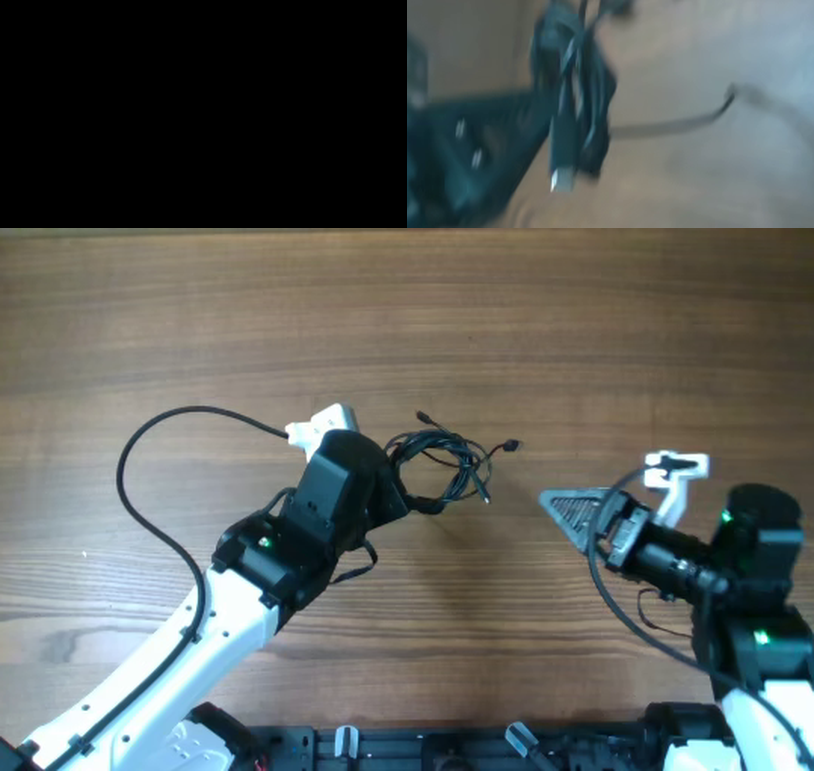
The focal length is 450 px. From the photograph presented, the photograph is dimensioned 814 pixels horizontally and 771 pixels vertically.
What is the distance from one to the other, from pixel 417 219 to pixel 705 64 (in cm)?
26.6

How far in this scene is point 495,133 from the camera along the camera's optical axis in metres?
0.262

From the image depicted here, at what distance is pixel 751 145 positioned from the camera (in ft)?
1.122

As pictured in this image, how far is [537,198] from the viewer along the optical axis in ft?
2.623

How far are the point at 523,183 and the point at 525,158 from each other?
2.080 ft

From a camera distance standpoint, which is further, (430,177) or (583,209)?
(583,209)

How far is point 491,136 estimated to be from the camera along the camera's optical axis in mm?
260

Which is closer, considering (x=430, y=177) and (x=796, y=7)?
(x=430, y=177)

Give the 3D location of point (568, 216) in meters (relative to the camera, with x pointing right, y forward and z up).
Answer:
(-0.061, 0.664, -0.147)

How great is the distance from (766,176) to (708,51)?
125mm

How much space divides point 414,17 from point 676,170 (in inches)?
28.88

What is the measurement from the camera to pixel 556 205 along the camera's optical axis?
709 millimetres

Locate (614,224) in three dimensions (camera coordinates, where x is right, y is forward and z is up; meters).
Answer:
(0.004, 0.532, -0.127)

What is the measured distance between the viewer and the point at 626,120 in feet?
1.728

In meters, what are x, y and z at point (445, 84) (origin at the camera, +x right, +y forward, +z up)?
(-0.347, 0.953, 0.064)

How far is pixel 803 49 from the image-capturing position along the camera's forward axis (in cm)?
30.4

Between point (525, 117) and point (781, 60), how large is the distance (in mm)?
186

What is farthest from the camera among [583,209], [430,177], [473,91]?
[473,91]

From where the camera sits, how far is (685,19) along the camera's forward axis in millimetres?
433

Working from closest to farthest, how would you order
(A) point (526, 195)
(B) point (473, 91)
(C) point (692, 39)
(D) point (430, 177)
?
1. (D) point (430, 177)
2. (C) point (692, 39)
3. (A) point (526, 195)
4. (B) point (473, 91)

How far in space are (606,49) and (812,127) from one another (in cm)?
34.0

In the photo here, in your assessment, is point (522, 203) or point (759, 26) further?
point (522, 203)

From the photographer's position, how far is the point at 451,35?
0.961m
